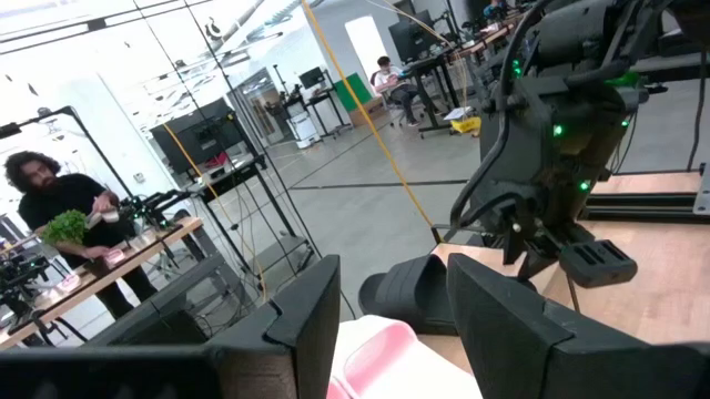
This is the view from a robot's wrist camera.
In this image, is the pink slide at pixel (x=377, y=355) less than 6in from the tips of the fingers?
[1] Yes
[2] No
[2]

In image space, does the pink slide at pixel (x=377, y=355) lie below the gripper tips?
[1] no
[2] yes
[2]

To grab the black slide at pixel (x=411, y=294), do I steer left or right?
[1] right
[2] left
[1]

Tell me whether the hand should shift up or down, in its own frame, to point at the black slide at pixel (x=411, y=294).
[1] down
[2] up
[1]

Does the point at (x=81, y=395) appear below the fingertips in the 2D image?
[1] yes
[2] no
[1]

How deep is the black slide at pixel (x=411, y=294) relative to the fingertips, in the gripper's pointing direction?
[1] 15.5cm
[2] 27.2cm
[2]

